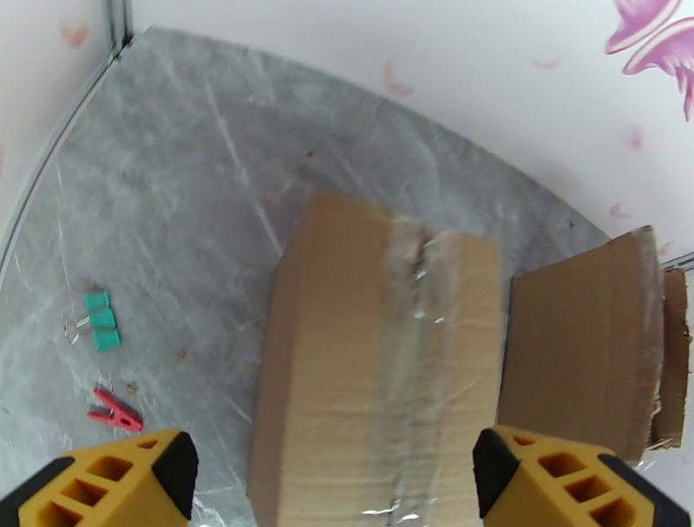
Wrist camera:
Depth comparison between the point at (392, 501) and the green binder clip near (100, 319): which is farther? Looks like the green binder clip near (100, 319).
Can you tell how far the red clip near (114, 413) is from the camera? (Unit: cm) It's 25.8 cm away.
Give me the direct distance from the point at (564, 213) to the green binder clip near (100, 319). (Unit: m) It's about 0.689 m.
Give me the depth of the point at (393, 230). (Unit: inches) It's 8.3 in away.
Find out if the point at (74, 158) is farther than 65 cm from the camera No.
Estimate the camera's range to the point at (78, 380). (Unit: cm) 25.7 cm or so.
